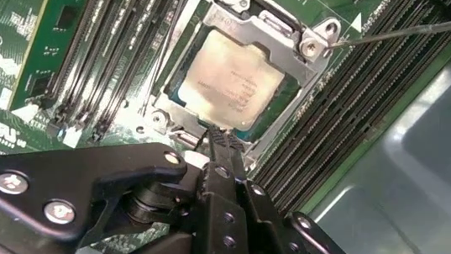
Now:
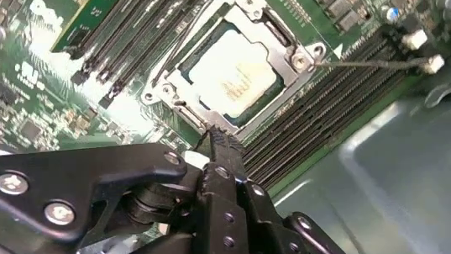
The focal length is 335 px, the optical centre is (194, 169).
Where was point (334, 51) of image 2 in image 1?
[352, 25]
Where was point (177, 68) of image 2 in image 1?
[163, 92]
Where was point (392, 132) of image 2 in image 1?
[450, 108]
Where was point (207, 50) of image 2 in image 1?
[192, 61]
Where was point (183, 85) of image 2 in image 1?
[175, 108]
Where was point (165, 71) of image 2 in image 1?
[151, 96]
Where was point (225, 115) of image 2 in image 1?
[234, 130]
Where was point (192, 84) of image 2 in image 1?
[185, 105]
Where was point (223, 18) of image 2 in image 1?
[203, 20]
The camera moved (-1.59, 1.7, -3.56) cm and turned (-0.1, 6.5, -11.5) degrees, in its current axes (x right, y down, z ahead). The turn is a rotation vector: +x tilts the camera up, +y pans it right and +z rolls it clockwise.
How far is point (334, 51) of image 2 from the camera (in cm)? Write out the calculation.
Same point in image 1: (352, 25)
Lens distortion: small
Corrected for the turn = (352, 25) rotated by (0.1, -6.5, 11.5) degrees = (332, 60)
Parallax in y = 60 − 51 = 9 px, too small to triangulate
Estimated depth ≈ 20.3 cm
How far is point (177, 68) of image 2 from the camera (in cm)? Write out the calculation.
Same point in image 1: (163, 92)
Lens distortion: small
Corrected for the turn = (163, 92) rotated by (0.1, -6.5, 11.5) degrees = (141, 82)
Parallax in x = 141 − 177 = -36 px
Pixels from centre = 141 − 194 = -53 px
Depth = (focal length × move right − pixels from centre × move ahead) ÷ parallax = (335 × (-1.59) − (-53) × (-3.56)) ÷ (-36) = (-532.65 − 188.68) ÷ (-36) = -721.33 ÷ (-36) = 20.0 cm
